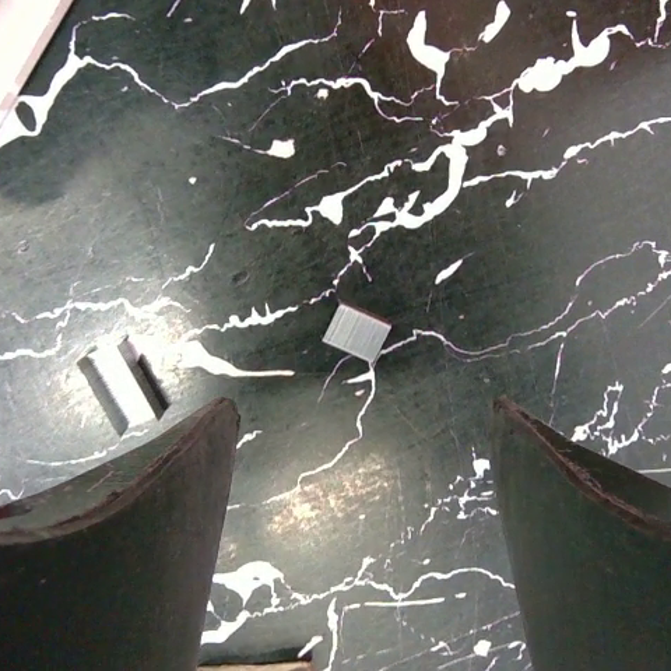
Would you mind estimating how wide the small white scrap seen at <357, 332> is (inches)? 0.7 inches
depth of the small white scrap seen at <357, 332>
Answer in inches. 6.5 inches
